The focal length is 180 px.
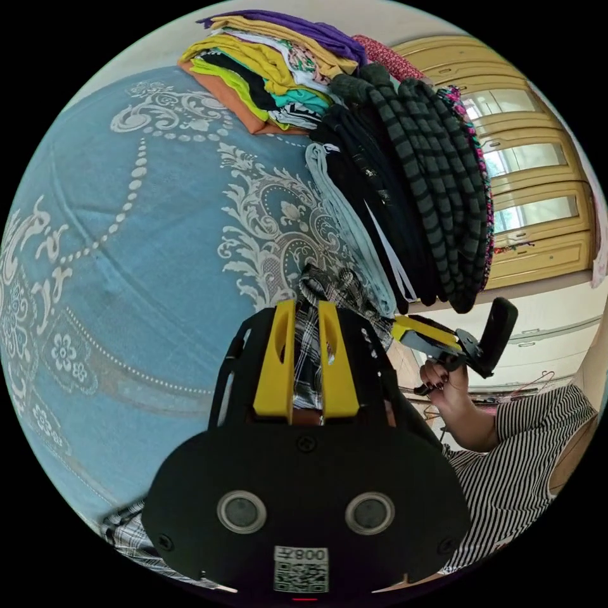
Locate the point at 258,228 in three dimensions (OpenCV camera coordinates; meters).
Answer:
(-0.068, -0.114, 0.232)

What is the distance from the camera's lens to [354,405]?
6.3cm

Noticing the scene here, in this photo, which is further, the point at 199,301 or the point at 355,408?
the point at 199,301

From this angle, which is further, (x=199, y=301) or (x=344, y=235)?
(x=344, y=235)

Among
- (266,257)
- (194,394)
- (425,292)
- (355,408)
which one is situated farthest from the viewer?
(425,292)

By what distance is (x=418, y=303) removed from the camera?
1.289ft

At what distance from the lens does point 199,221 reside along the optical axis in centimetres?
18.0

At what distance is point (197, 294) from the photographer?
174 millimetres

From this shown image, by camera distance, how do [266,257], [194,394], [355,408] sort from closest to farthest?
1. [355,408]
2. [194,394]
3. [266,257]

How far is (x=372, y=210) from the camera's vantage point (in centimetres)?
28.4

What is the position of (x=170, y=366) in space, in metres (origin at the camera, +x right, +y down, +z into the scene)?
(-0.140, 0.059, 0.146)

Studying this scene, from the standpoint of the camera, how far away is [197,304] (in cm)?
17.3

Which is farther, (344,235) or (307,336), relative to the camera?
(344,235)

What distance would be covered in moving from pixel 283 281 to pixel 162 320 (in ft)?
0.530

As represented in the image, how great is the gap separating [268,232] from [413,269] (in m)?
0.288

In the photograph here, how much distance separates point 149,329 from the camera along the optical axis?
138 millimetres

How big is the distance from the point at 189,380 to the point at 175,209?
19.9 cm

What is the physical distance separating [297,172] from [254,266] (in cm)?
23.9

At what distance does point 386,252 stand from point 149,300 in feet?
1.283

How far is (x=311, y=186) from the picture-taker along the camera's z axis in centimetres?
31.8

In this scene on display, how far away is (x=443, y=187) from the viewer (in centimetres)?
16.4

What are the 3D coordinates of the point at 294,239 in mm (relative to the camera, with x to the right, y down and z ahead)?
(-18, -112, 272)

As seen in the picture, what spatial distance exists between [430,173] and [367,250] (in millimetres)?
198
